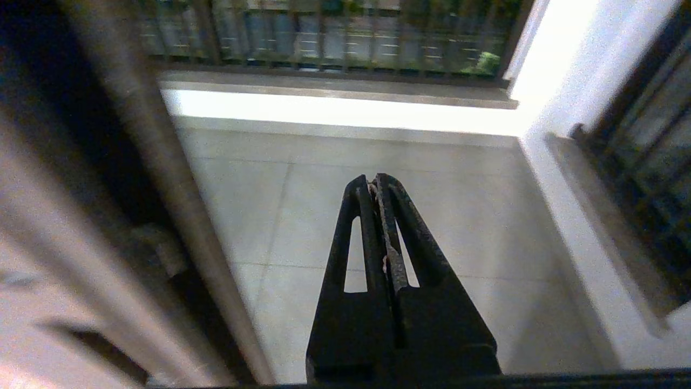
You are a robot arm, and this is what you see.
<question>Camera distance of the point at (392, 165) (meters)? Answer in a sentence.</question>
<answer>It's roughly 1.78 m from the lens.</answer>
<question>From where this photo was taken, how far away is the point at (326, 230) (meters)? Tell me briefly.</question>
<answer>About 1.73 m from the camera.</answer>
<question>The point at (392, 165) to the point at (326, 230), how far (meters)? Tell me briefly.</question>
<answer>About 0.47 m.</answer>
